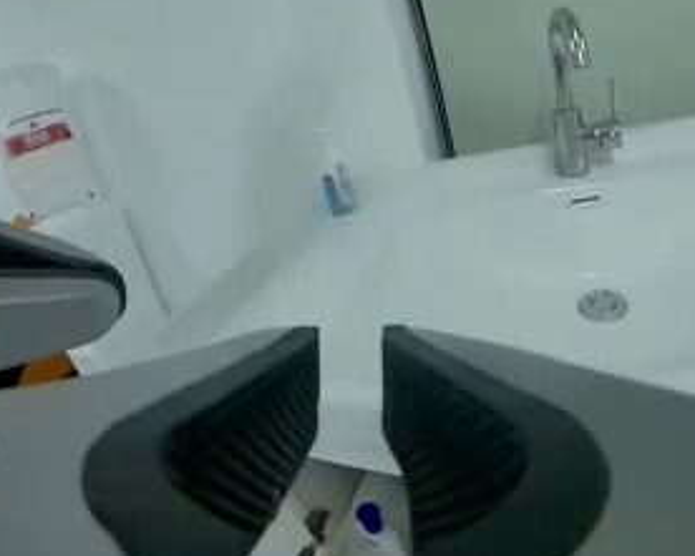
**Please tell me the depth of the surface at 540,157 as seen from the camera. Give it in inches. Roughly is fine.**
23 inches

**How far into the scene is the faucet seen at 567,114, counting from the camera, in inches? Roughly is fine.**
19 inches

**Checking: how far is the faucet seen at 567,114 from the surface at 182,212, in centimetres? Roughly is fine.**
98 centimetres

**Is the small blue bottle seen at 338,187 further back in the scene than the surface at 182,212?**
no

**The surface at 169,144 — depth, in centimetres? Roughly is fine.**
93 centimetres

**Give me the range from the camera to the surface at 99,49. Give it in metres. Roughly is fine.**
0.86 metres

